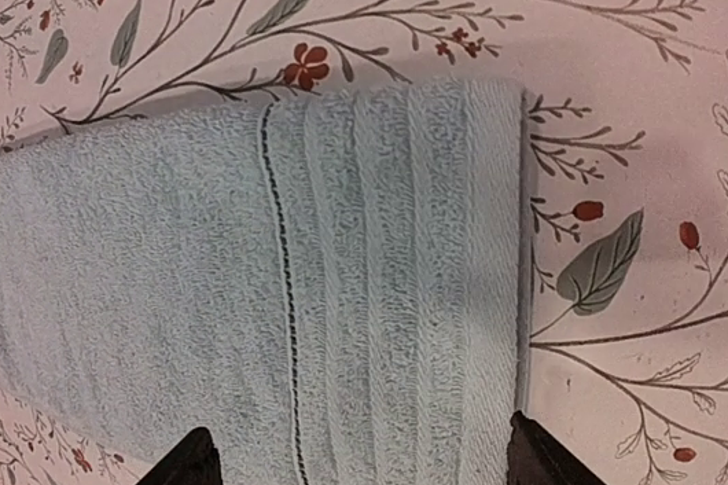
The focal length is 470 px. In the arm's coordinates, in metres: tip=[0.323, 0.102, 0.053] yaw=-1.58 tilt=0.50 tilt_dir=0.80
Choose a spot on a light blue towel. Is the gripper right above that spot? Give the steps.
Light blue towel: pixel (283, 276)
Where the gripper would land: (420, 367)
Offset right in the image ≈ -0.046 m
Offset up in the image ≈ 0.026 m
Image right, in the arm's axes = (cos(yaw), sin(yaw)) = (cos(-1.58), sin(-1.58)) = (-0.009, -1.000)
Image up, in the arm's axes = (-sin(yaw), cos(yaw)) = (1.000, -0.009)
Move = offset right × image right + offset up × image up = -0.046 × (-0.009, -1.000) + 0.026 × (1.000, -0.009) = (0.026, 0.046) m
Goal = tip + move = (0.323, 0.102) + (0.026, 0.046) = (0.349, 0.148) m
Distance to move = √(0.026² + 0.046²) = 0.053 m
Lined up (within 0.02 m)? 0.053 ≥ 0.02, so no
